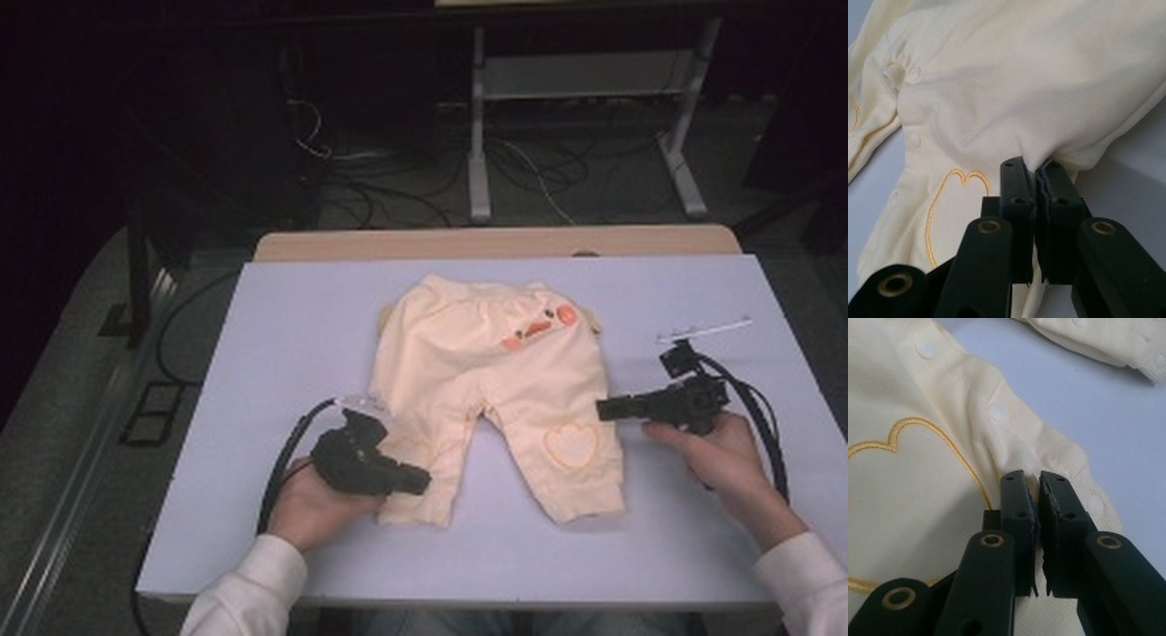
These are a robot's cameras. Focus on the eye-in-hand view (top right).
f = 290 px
Quick one: the spot at (925, 130) nearer the lens than the fabric at (1037, 68)?
=> No.
Say the depth of the spot at (1115, 20). I need it in cm. Leave out the unit.
=> 10.5
Using depth, how far is the fabric at (1037, 68) from the spot at (1067, 289) (cm)? Leave out the unit.
=> 8.8
I need to know: is the spot at (1067, 289) over 20 cm from the camera?
=> No.
between the spot at (1155, 96) and the spot at (1107, 170) which is further from camera
=> spot at (1107, 170)
